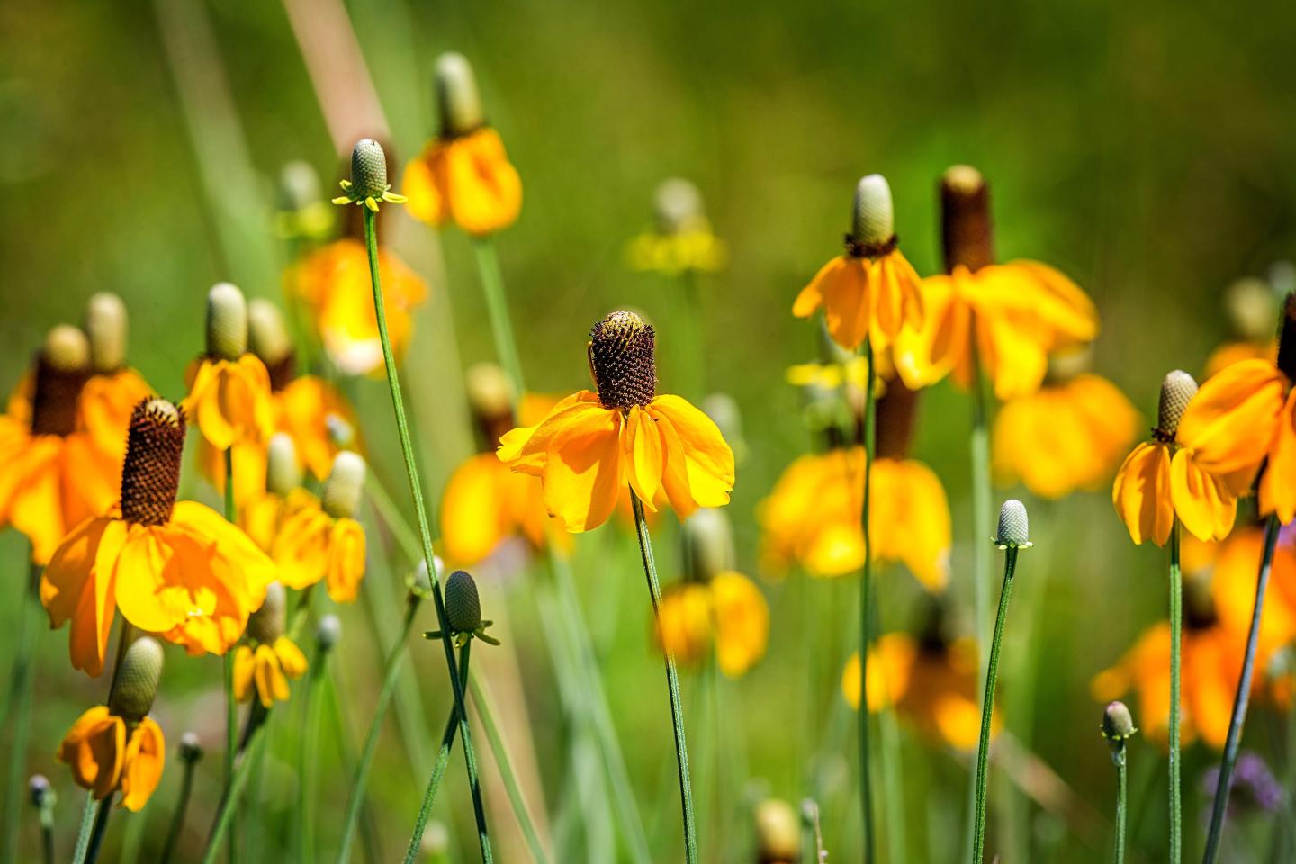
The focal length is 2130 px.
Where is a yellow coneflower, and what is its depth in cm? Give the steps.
Position in the image: (155, 557)
Endpoints: (97, 674), (180, 409)
Size in the image = sqrt((180 - 97)**2 + (674 - 409)**2) = 278 px
Actual size ~ 4.2 cm
Depth = focal length * actual size / size in the image = 2130 * 4.2 / 278 = 32.2 cm
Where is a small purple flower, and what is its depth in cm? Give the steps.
Position in the image: (1247, 787)
Endpoints: (1201, 778), (1282, 794)
Size in the image = sqrt((1282 - 1201)**2 + (794 - 778)**2) = 83 px
Actual size ~ 1.7 cm
Depth = focal length * actual size / size in the image = 2130 * 1.7 / 83 = 43.6 cm
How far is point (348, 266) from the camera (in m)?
0.459
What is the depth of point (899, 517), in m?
0.438
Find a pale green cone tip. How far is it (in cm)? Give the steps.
Position in the image: (136, 680)
Endpoints: (123, 719), (150, 636)
Size in the image = sqrt((150 - 123)**2 + (719 - 636)**2) = 87 px
Actual size ~ 1.3 cm
Depth = focal length * actual size / size in the image = 2130 * 1.3 / 87 = 31.8 cm
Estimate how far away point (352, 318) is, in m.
0.447
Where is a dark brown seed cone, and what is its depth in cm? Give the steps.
Position in the image: (152, 463)
Endpoints: (144, 524), (161, 400)
Size in the image = sqrt((161 - 144)**2 + (524 - 400)**2) = 125 px
Actual size ~ 2.0 cm
Depth = focal length * actual size / size in the image = 2130 * 2.0 / 125 = 34.1 cm
